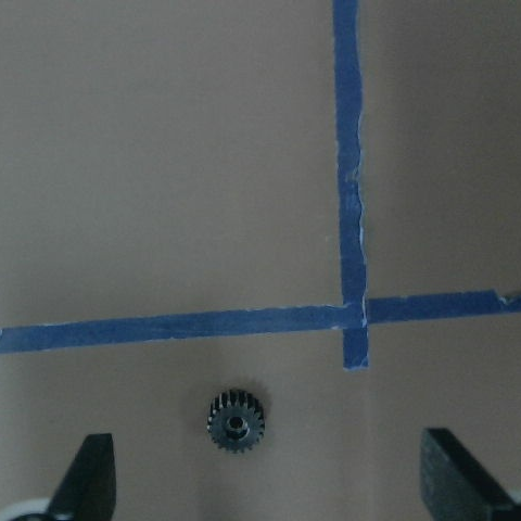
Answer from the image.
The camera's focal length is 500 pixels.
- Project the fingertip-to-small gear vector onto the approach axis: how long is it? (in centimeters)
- Still 3.4 centimetres.
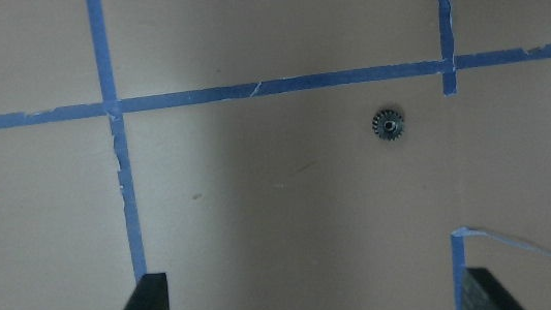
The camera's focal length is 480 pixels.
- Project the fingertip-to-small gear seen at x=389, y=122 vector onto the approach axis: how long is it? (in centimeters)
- Still 19.2 centimetres.
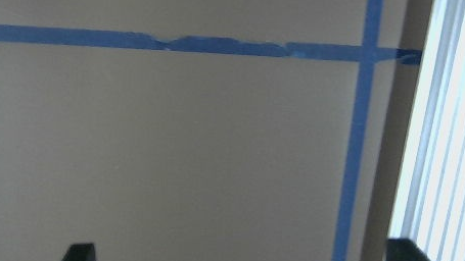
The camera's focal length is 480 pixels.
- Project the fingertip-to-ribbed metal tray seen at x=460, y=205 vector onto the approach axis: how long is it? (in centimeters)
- Still 15.0 centimetres.
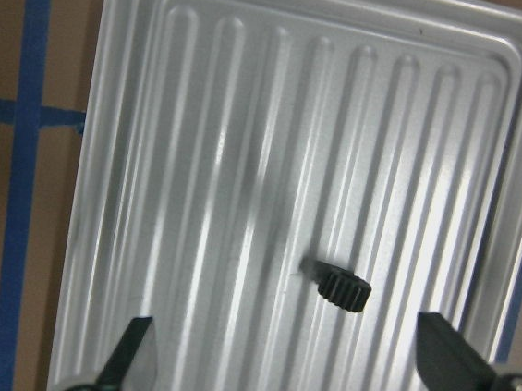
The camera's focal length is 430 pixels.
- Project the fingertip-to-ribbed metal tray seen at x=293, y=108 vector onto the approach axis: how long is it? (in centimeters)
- Still 3.7 centimetres.
